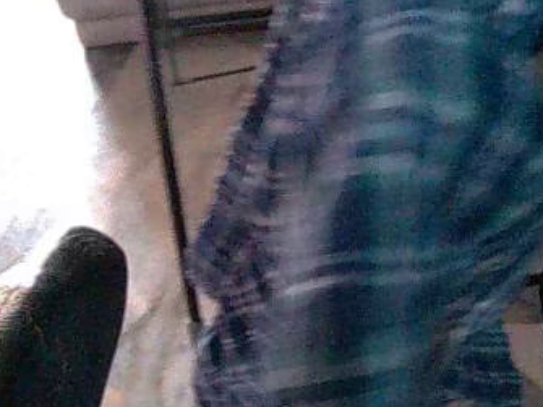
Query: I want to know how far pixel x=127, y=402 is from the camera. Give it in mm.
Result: 831 millimeters
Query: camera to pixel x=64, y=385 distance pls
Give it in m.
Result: 0.077 meters
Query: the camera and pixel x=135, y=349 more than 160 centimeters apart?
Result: No
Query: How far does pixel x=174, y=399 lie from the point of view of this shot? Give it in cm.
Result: 83.4 centimeters
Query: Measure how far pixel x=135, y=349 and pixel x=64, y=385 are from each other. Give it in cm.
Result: 83.9 centimeters
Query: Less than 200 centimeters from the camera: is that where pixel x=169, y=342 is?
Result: Yes
